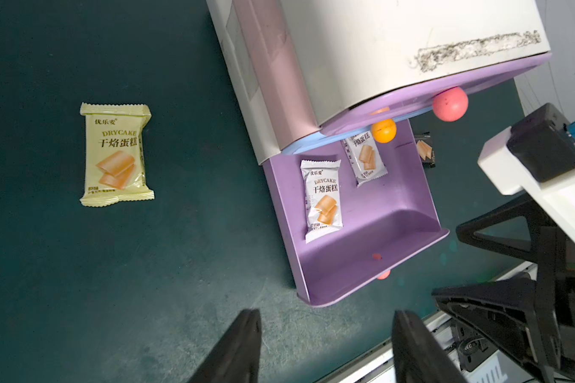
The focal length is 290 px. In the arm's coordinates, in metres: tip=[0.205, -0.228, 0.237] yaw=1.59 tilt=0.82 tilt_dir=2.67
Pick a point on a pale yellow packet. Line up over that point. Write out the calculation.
Pale yellow packet: pixel (117, 154)
Where the gripper would land: (228, 270)
Error right in the image ≈ -0.105 m
Error up in the image ≈ 0.098 m
Image right, in the arm's axes = (cos(yaw), sin(yaw)) = (cos(1.59), sin(1.59)) = (-0.019, 1.000)
Image up, in the arm's axes = (-sin(yaw), cos(yaw)) = (-1.000, -0.019)
Move = error right × image right + error up × image up = -0.105 × (-0.019, 1.000) + 0.098 × (-1.000, -0.019) = (-0.096, -0.107) m
Goal = tip + move = (0.205, -0.228) + (-0.096, -0.107) = (0.109, -0.335) m
Distance to move = √((-0.096)² + (-0.107)²) = 0.144 m
Lined up already (within 0.02 m)? 0.144 ≥ 0.02, so no
